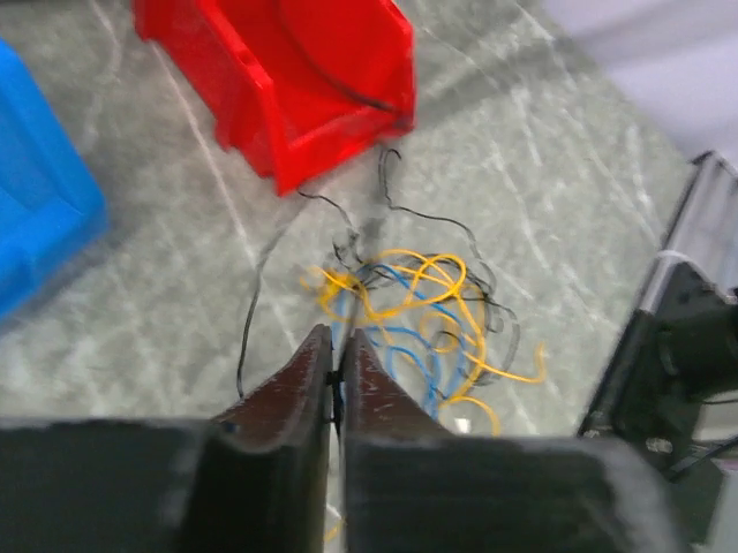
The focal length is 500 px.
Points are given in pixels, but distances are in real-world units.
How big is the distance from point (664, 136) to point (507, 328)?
1.248ft

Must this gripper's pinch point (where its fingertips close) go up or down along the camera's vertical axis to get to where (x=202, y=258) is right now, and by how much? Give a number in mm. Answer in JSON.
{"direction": "up", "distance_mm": 29}

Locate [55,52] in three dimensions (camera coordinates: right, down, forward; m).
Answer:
(-0.188, -0.135, 0.294)

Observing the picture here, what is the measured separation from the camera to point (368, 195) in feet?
1.15

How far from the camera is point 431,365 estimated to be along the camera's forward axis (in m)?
0.32

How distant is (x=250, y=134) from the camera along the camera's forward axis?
0.29m

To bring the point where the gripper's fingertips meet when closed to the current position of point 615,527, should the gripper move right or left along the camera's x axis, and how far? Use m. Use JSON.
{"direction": "right", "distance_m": 0.023}

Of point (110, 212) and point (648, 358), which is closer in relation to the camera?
point (110, 212)

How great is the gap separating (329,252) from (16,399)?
0.18 metres

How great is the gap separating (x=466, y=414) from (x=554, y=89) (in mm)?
342

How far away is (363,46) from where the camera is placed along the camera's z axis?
33.4cm

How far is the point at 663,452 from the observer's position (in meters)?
0.37

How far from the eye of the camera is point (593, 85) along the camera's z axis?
522 mm

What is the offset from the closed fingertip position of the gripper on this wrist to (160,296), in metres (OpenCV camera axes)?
(-0.106, -0.007, 0.120)

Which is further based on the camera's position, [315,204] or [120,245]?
[315,204]

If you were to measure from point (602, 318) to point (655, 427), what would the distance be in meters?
0.09

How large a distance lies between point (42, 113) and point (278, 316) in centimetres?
15.5

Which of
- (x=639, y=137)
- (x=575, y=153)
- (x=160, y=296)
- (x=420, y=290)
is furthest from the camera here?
(x=639, y=137)

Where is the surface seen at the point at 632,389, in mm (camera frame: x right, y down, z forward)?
(198, 85, 374)

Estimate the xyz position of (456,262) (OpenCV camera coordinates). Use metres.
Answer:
(0.063, -0.010, 0.361)

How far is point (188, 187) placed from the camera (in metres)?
0.30

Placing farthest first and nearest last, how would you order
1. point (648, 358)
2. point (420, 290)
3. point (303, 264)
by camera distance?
point (648, 358) > point (420, 290) > point (303, 264)

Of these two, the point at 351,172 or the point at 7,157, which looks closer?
the point at 7,157

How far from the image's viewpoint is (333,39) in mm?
350

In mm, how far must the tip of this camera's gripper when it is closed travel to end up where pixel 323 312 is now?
157

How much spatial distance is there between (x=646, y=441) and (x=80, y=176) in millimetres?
394

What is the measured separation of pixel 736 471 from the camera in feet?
1.30
